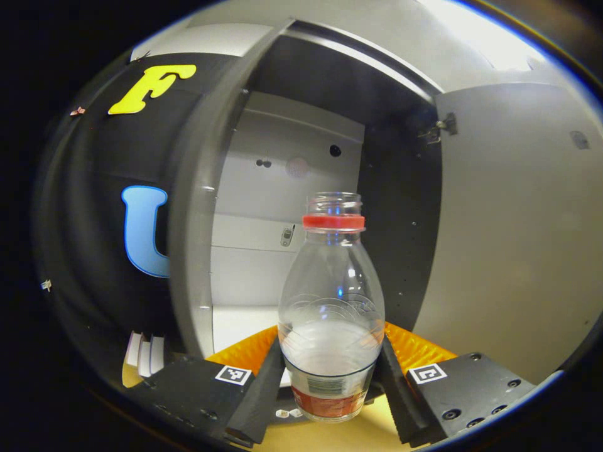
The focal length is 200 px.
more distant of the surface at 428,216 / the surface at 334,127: surface at 334,127
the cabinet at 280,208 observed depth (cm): 47.3
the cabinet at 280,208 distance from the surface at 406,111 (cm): 41.2
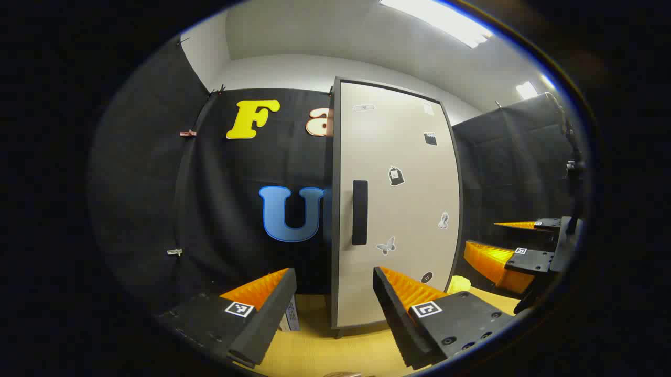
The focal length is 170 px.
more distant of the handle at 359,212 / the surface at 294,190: surface at 294,190
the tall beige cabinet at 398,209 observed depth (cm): 36.3
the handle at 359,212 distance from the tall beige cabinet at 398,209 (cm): 10.4
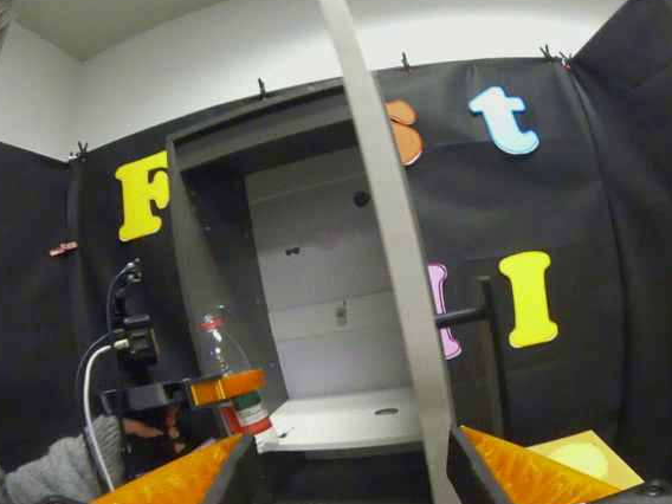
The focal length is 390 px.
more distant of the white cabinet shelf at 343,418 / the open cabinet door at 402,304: white cabinet shelf
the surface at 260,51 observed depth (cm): 136.2
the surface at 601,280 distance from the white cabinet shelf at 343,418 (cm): 89.5
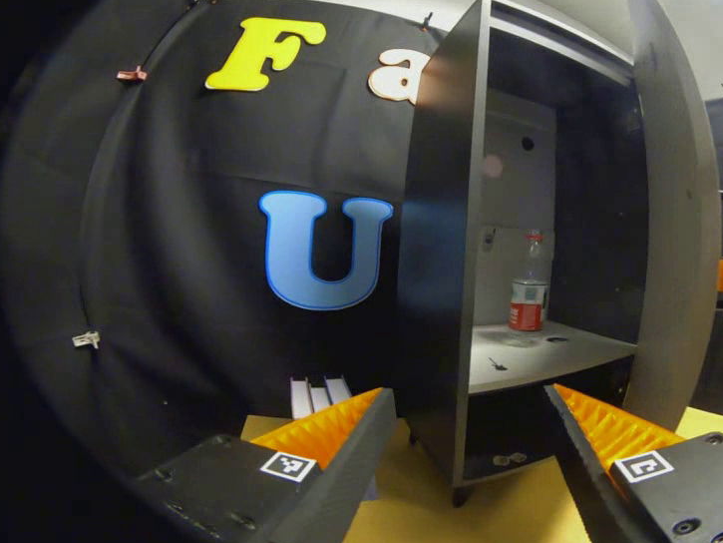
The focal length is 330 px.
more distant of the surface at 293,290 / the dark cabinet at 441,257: surface at 293,290
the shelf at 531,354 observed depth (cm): 43.4
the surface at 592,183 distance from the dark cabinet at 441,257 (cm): 43.1
